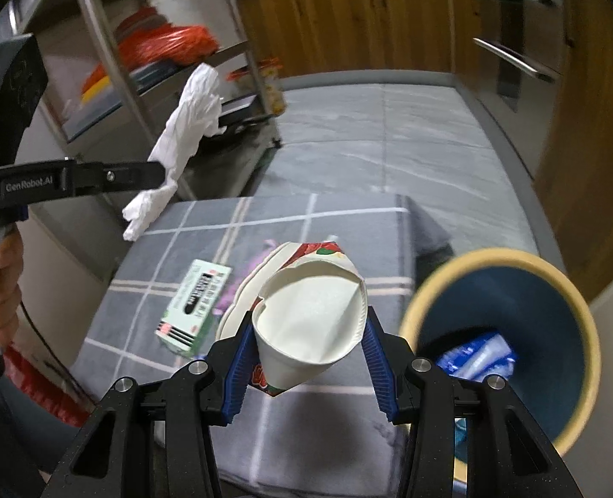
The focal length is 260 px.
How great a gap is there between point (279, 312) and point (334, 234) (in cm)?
26.2

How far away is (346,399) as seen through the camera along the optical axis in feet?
0.733

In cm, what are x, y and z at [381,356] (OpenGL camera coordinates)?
(2.6, -3.7, -8.2)

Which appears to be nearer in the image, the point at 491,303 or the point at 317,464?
the point at 317,464

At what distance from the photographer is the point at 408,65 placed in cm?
116.6

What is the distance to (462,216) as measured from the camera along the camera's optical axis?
1.999 feet

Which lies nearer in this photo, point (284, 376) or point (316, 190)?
point (284, 376)

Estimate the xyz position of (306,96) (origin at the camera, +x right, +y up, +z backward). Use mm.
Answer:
(-5, 899, -1358)

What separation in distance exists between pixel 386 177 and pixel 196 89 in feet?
2.345

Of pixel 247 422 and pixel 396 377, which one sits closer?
pixel 396 377

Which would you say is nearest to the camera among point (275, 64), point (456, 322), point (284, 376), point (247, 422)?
point (284, 376)

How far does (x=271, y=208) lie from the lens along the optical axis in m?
0.422

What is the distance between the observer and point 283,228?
1.276 ft

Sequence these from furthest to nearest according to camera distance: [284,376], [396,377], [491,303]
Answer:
[491,303] → [284,376] → [396,377]

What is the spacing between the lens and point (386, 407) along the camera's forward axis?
68 mm

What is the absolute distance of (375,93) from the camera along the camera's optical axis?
1.221 metres

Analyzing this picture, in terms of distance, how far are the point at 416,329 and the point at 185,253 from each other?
1.179ft

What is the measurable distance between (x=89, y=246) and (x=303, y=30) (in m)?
1.502

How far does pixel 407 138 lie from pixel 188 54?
800 millimetres

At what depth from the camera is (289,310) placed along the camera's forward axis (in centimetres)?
10.7

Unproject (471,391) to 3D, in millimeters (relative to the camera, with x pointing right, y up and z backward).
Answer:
(52, -45, -62)

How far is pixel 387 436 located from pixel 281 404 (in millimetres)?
112

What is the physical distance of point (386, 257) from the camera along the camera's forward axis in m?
0.315
